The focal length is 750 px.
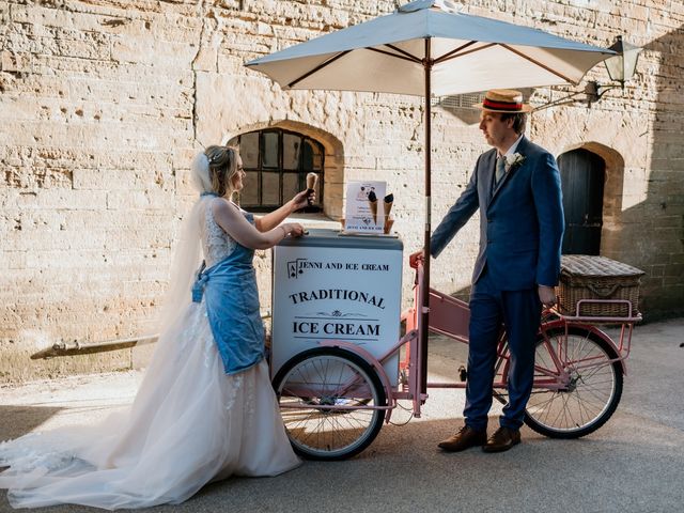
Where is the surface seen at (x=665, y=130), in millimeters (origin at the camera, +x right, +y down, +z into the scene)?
(4076, -1583, 9430)

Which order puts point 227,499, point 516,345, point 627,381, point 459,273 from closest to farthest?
1. point 227,499
2. point 516,345
3. point 627,381
4. point 459,273

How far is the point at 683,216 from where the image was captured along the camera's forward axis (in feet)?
31.8

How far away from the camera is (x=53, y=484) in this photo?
12.3ft

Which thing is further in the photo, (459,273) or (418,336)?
(459,273)

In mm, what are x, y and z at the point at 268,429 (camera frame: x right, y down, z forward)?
(-398, 939, 4070)

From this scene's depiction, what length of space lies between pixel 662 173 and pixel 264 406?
7.26 meters

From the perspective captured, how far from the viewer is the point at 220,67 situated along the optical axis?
641 centimetres

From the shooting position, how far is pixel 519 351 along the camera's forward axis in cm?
442

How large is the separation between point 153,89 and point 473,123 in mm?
3423

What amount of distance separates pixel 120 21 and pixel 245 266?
2898mm

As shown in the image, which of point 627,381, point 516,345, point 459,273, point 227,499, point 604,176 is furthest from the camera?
point 604,176

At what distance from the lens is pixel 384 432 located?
15.8 feet

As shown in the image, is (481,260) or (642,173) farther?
(642,173)

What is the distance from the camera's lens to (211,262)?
13.6 ft

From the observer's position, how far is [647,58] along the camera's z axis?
30.2 ft

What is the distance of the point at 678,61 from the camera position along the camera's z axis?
9484mm

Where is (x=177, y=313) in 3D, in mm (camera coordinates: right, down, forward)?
(-917, 319, 4180)

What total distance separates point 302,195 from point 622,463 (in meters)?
2.44

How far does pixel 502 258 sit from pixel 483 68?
136 centimetres

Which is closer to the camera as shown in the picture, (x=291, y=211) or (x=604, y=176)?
(x=291, y=211)

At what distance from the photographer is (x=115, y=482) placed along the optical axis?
12.2 feet

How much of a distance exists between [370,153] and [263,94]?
48.6 inches
